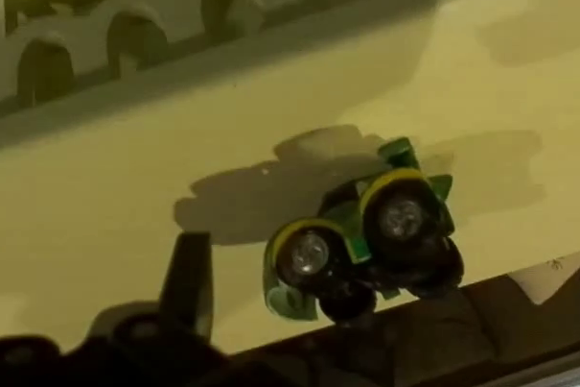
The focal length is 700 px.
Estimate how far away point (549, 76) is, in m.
0.27
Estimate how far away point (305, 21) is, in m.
0.23
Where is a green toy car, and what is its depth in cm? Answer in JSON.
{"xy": [349, 255], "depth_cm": 26.7}
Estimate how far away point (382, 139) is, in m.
0.27
